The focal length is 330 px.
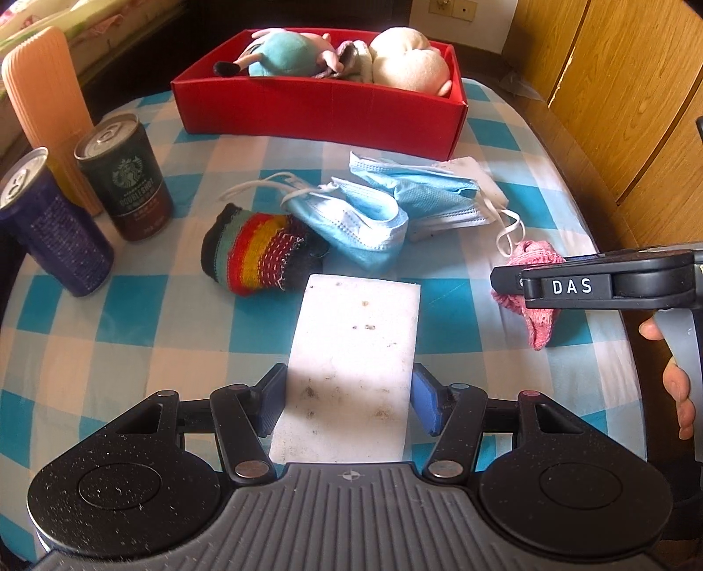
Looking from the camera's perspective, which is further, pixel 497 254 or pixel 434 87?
pixel 434 87

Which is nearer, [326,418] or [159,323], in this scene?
[326,418]

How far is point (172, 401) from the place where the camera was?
8.3 cm

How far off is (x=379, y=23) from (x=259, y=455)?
858 millimetres

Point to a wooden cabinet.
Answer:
[616,88]

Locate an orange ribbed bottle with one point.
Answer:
[45,105]

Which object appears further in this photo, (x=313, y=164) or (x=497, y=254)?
(x=313, y=164)

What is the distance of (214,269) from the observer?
0.634 ft

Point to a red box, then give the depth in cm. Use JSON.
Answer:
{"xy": [320, 114], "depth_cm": 25.9}

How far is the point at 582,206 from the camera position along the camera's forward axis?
25.04 inches

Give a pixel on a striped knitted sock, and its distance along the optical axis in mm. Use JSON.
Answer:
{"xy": [260, 253], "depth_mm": 186}

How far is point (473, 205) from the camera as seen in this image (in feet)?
0.67

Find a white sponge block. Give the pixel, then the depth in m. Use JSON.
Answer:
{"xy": [352, 352], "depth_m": 0.140}

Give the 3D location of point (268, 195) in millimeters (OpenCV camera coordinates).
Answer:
(-66, -82, 251)

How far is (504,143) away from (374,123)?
15.8 centimetres

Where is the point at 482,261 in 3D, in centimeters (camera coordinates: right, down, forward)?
(9.9, -2.7, 23.4)

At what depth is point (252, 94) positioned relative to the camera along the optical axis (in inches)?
9.67

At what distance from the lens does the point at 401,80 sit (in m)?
0.27

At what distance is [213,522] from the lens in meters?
0.04

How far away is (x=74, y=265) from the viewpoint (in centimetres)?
16.4

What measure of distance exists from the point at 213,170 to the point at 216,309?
0.14m

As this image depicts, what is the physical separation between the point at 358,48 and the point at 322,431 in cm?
35.5
